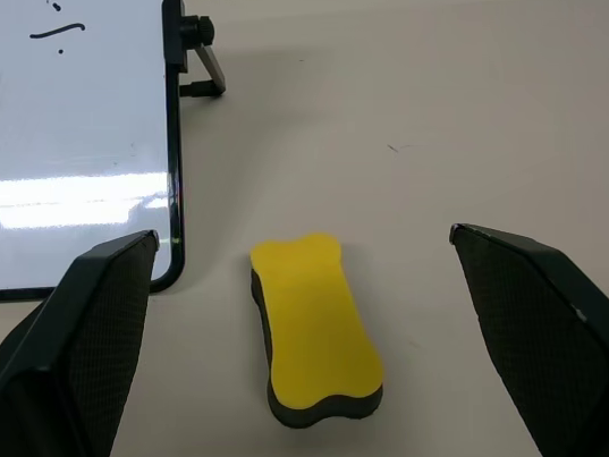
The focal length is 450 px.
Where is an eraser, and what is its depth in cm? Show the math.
Location: (315, 324)
Edge pixels: (302, 237), (330, 417)
Size in pixels = √((330 - 302)² + (417 - 237)²) = 182 px
Real size ≈ 6.6 cm
Depth = focal length × real size / size in pixels = 450 × 6.6 / 182 = 16.3 cm
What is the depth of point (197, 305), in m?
0.186
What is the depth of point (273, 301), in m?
0.161
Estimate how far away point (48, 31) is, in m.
0.204
